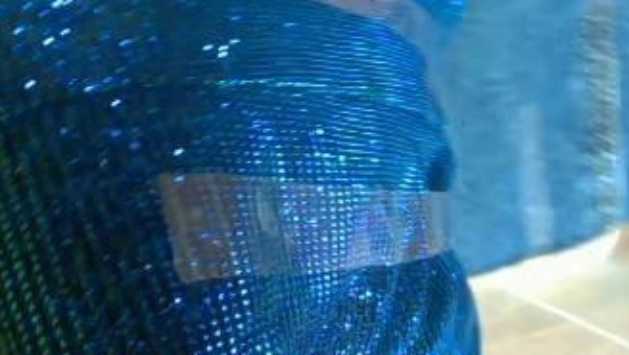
Tell me if point (489, 225) is beyond 400 millimeters from the camera.
a. Yes
b. No
b.
Estimate depth: point (491, 4).
a. 534 millimeters
b. 248 millimeters
b.
Work out how far point (624, 60) is from point (491, 4).
a. 67 millimeters
b. 43 millimeters
a.
